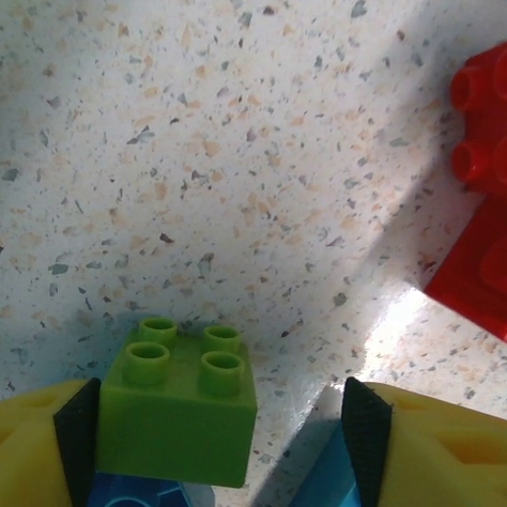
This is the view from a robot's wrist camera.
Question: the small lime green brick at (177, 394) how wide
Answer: 31mm

